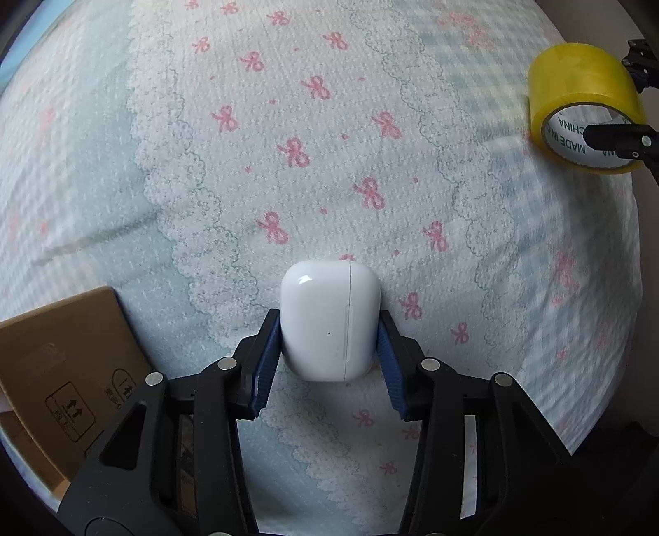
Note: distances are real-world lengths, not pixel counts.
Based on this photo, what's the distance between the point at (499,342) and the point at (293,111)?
roughly 17.7 centimetres
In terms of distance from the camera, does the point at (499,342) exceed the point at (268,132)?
yes
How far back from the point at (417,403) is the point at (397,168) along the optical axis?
The point at (397,168) sits 5.2 centimetres further back.
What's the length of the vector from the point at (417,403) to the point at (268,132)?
Just about 12.2 centimetres.
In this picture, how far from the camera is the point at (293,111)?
It's roughly 10.7 centimetres from the lens.
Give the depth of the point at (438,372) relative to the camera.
The depth is 6.8 centimetres.
